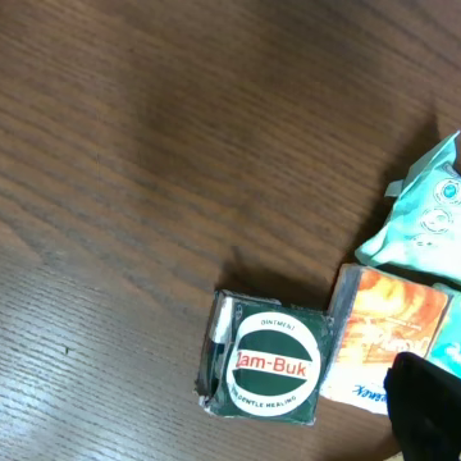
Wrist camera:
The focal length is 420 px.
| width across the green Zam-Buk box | 65 millimetres |
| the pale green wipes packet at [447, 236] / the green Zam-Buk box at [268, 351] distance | 109 millimetres |
